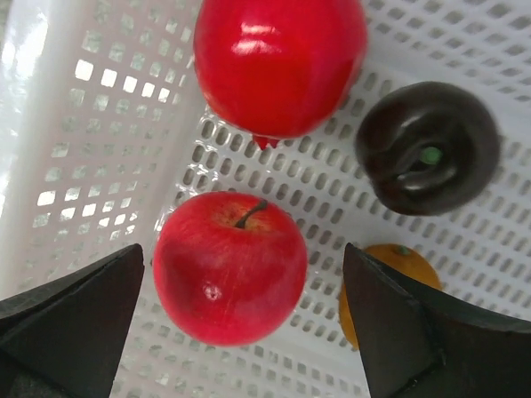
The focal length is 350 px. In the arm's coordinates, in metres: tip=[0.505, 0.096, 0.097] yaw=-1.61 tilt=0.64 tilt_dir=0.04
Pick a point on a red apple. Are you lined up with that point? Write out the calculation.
Red apple: at (230, 267)
Where the gripper would land if it went straight down: (240, 254)
Gap right in the picture: about -0.004 m
Gap up in the picture: about -0.005 m
Picture right, in the arm's axes = (cos(yaw), sin(yaw)) = (cos(-1.61), sin(-1.61)) = (-0.039, -0.999)
Picture up, in the arm's axes = (-sin(yaw), cos(yaw)) = (0.999, -0.039)
Move = gap right * picture right + gap up * picture up = -0.004 * (-0.039, -0.999) + (-0.005) * (0.999, -0.039) = (-0.005, 0.004) m
Goal = tip + move = (0.505, 0.096) + (-0.005, 0.004) = (0.500, 0.100) m
Distance to move = sqrt((-0.005)^2 + 0.004^2) = 0.006 m
Lined up (within 0.02 m)? 0.006 < 0.02, so yes
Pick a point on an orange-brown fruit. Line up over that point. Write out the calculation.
Orange-brown fruit: at (412, 265)
Where the gripper would land if it went straight down: (240, 254)
Gap right in the picture: about 0.089 m
Gap up in the picture: about -0.021 m
Picture right, in the arm's axes = (cos(yaw), sin(yaw)) = (cos(-1.61), sin(-1.61)) = (-0.039, -0.999)
Picture up, in the arm's axes = (-sin(yaw), cos(yaw)) = (0.999, -0.039)
Move = gap right * picture right + gap up * picture up = 0.089 * (-0.039, -0.999) + (-0.021) * (0.999, -0.039) = (-0.024, -0.088) m
Goal = tip + move = (0.505, 0.096) + (-0.024, -0.088) = (0.481, 0.008) m
Distance to move = sqrt((-0.024)^2 + (-0.088)^2) = 0.091 m
Lined up to begin with (within 0.02 m)? 0.091 >= 0.02, so no
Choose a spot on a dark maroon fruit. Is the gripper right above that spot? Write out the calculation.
Dark maroon fruit: at (426, 147)
Where the gripper would land if it went straight down: (240, 254)
Gap right in the picture: about 0.079 m
Gap up in the picture: about 0.044 m
Picture right, in the arm's axes = (cos(yaw), sin(yaw)) = (cos(-1.61), sin(-1.61)) = (-0.039, -0.999)
Picture up, in the arm's axes = (-sin(yaw), cos(yaw)) = (0.999, -0.039)
Move = gap right * picture right + gap up * picture up = 0.079 * (-0.039, -0.999) + 0.044 * (0.999, -0.039) = (0.041, -0.081) m
Goal = tip + move = (0.505, 0.096) + (0.041, -0.081) = (0.546, 0.015) m
Distance to move = sqrt(0.041^2 + (-0.081)^2) = 0.091 m
Lined up (within 0.02 m)? 0.091 >= 0.02, so no
